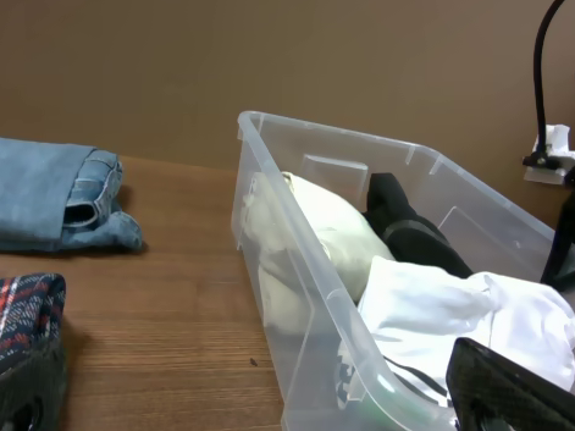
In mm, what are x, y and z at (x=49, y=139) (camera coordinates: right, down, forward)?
(-328, -104, 522)

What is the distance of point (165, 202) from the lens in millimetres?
478

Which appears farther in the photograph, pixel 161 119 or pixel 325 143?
pixel 161 119

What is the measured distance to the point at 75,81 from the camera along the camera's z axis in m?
0.493

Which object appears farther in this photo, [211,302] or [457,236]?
[457,236]

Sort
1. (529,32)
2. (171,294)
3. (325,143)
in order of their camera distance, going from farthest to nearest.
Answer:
1. (529,32)
2. (325,143)
3. (171,294)

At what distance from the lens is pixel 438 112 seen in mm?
655

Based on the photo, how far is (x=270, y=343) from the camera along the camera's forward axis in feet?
1.044

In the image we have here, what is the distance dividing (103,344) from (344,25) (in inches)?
19.22

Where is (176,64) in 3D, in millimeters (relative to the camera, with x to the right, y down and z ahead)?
(-147, -200, 514)

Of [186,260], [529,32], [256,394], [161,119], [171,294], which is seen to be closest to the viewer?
[256,394]

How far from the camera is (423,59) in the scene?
1.963ft

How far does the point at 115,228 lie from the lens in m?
0.360

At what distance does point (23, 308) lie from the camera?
225 millimetres

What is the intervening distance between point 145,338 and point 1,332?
10.6cm

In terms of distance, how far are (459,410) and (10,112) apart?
0.595m

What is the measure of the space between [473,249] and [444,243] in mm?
52

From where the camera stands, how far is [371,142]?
18.78 inches

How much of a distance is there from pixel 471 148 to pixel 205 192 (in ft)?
1.554

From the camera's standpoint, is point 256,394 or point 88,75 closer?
point 256,394

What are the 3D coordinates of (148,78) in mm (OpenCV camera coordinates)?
(-185, -182, 514)

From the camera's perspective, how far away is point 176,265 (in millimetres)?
383

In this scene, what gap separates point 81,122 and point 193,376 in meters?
0.402
